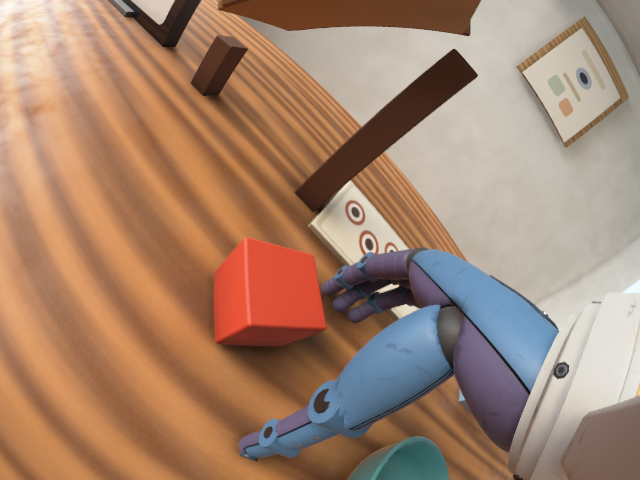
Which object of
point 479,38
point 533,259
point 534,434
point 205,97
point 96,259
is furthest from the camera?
point 533,259

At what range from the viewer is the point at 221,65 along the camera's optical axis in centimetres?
22.8

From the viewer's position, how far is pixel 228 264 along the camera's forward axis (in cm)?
14.9

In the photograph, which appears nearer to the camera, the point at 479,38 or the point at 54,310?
the point at 54,310

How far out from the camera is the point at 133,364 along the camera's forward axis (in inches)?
4.11

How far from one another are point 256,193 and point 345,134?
1.030 ft

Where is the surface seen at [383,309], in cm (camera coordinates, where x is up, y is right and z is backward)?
(-5.7, 5.2, -20.7)

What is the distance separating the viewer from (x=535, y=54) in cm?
115.9

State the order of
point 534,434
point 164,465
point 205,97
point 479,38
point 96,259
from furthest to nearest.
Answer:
1. point 479,38
2. point 205,97
3. point 96,259
4. point 164,465
5. point 534,434

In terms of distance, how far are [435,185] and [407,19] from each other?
2.183 meters

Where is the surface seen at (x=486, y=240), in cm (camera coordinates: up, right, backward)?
(-0.5, 159.1, -216.9)

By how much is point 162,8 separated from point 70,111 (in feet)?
0.745

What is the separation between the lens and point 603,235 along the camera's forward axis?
1541mm

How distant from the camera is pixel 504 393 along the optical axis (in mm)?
46

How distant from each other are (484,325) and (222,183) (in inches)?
8.38

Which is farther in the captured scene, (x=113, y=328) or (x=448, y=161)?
(x=448, y=161)

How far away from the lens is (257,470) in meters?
0.112

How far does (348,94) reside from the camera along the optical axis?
2018 millimetres

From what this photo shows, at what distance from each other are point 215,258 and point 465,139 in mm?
2254

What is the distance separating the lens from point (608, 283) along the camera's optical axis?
1.457 m

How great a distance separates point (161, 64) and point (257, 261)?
0.293 m

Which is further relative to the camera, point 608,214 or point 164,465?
point 608,214

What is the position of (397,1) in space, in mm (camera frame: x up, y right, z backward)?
(186, 60, -139)
